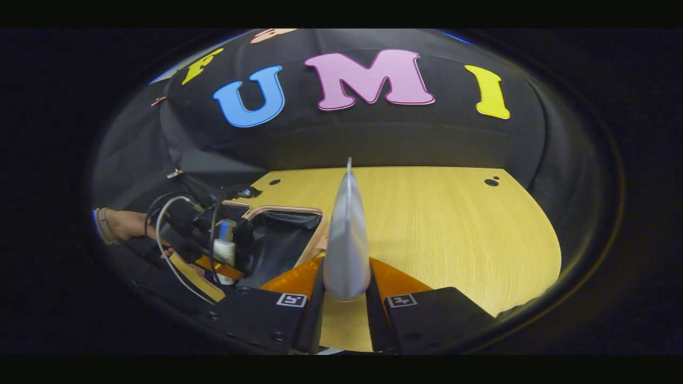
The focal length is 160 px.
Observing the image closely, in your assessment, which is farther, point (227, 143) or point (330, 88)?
point (227, 143)

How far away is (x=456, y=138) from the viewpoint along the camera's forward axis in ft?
1.385

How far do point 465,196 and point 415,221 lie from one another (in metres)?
0.220

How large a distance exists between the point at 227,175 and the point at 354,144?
63.0 cm

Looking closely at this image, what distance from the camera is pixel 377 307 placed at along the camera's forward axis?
6.9 centimetres

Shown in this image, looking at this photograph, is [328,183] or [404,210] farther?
[328,183]

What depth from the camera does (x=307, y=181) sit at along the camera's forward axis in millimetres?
627

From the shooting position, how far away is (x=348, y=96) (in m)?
0.402

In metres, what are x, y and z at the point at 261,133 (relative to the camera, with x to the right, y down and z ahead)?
(-0.339, -0.344, 0.550)

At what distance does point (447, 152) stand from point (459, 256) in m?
0.458

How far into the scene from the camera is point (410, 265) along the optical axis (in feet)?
0.854

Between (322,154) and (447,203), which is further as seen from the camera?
(322,154)

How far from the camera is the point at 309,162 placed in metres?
0.674

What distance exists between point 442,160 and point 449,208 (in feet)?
0.950

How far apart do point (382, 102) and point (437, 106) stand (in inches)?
7.65

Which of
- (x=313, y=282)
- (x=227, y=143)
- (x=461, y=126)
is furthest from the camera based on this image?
(x=227, y=143)

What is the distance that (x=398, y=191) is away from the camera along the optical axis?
467mm

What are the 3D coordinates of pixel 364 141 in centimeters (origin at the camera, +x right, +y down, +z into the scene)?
(8.1, -26.2, 54.6)

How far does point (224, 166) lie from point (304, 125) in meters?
0.458

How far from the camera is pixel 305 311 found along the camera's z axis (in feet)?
0.199

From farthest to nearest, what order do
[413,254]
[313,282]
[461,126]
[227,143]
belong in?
[227,143] > [461,126] > [413,254] > [313,282]

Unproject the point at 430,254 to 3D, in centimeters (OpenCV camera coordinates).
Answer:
(17.5, 11.2, 26.8)

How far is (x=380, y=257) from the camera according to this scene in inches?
11.42
